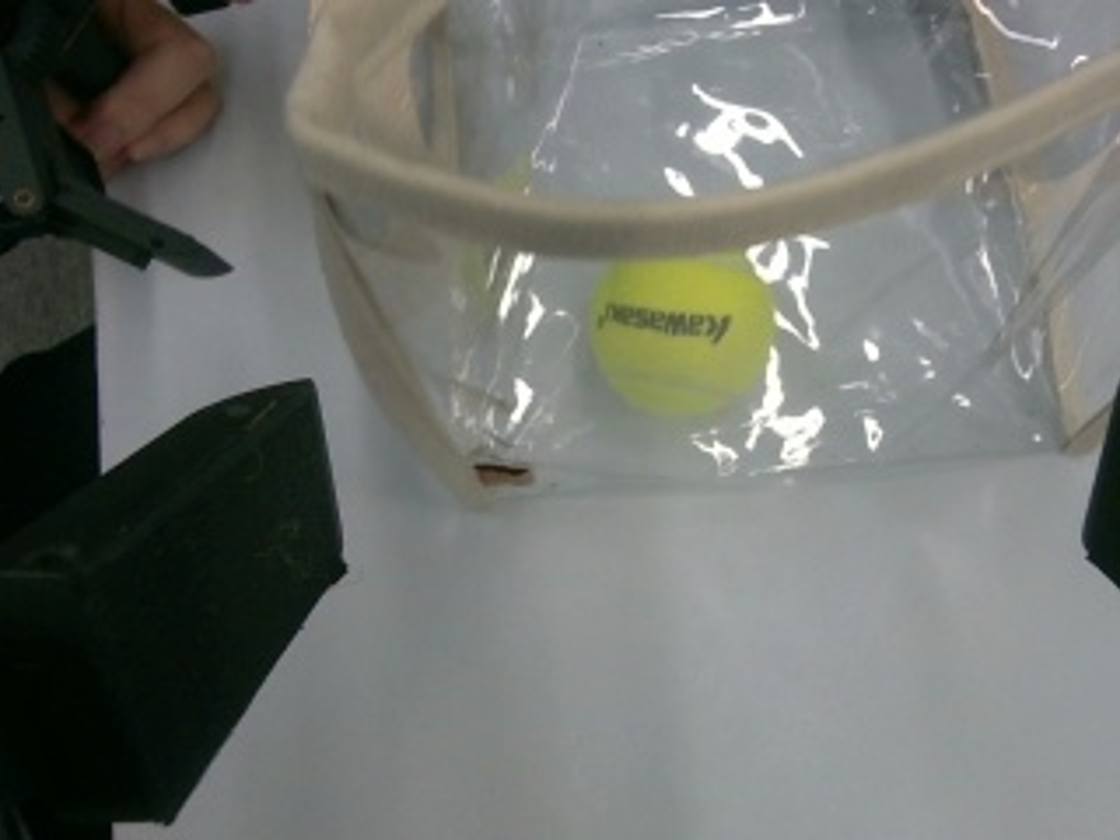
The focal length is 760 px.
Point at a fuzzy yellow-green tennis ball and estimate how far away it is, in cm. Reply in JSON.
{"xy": [680, 309], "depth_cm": 24.7}
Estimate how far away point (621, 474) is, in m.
0.300
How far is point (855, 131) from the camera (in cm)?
33.0
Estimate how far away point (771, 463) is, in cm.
30.2
